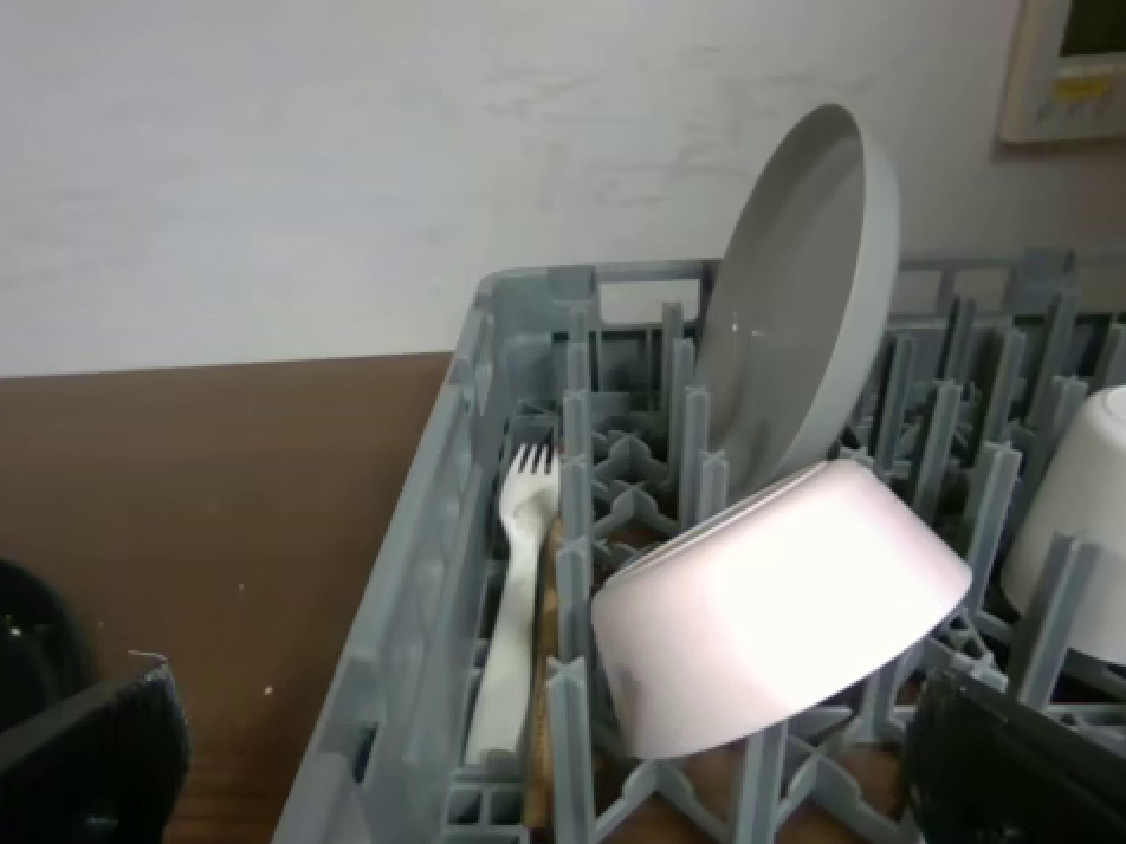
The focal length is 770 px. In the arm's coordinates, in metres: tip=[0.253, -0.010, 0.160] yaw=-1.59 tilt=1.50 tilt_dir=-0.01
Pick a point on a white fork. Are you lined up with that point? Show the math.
White fork: pixel (531, 492)
Going straight down, the gripper lands: below the picture
Offset right in the picture ≈ -0.016 m
Offset up in the picture ≈ 0.218 m
Picture right, in the arm's axes = (cos(yaw), sin(yaw)) = (cos(-1.59), sin(-1.59)) = (-0.019, -1.000)
Picture up, in the arm's axes = (-sin(yaw), cos(yaw)) = (1.000, -0.019)
Move = offset right · picture right + offset up · picture up = -0.016 · (-0.019, -1.000) + 0.218 · (1.000, -0.019) = (0.218, 0.012) m
Goal = tip + move = (0.253, -0.010) + (0.218, 0.012) = (0.471, 0.002) m
Distance to move = √(0.218² + 0.012²) = 0.218 m
Lined up (within 0.02 m)? 0.218 ≥ 0.02, so no
